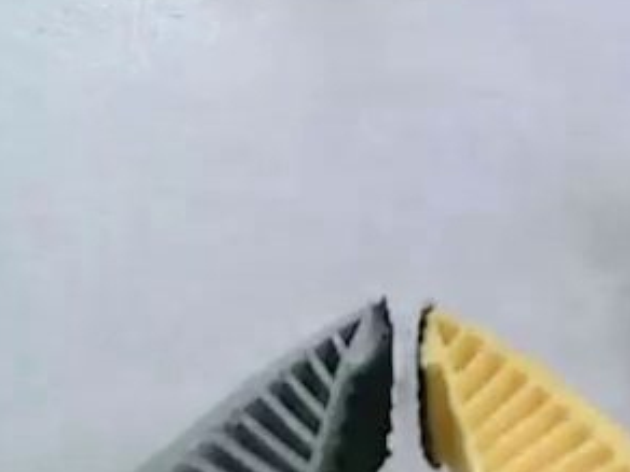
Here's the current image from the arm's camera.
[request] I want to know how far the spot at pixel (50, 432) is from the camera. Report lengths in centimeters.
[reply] 25.7 cm
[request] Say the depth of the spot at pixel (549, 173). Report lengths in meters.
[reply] 0.279 m
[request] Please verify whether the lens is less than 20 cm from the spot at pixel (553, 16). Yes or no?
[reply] no
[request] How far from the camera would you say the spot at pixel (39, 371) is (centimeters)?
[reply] 27.2 cm
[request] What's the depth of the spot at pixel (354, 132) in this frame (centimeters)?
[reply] 31.0 cm
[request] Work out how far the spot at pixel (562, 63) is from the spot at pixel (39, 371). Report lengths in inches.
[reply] 7.1 in
